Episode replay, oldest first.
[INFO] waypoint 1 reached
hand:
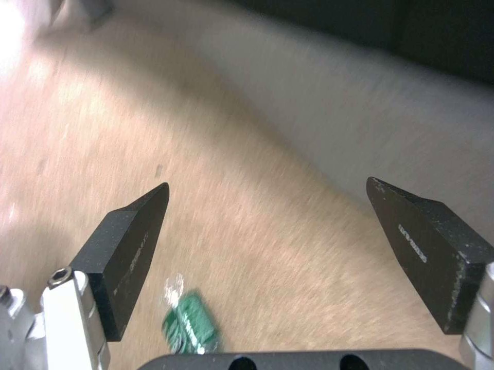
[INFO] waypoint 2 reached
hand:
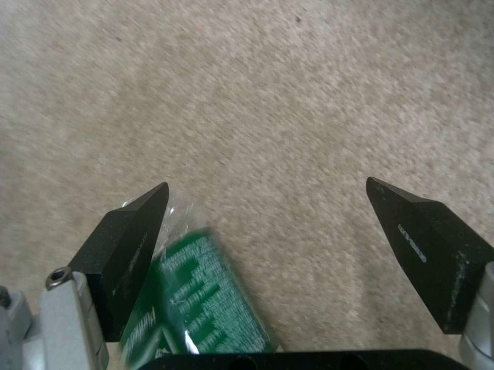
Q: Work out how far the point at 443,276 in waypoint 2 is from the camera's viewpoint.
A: 81 millimetres, roughly.
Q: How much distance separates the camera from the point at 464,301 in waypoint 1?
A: Maybe 78 millimetres.
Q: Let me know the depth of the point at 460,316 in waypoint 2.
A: Estimated at 78 millimetres.
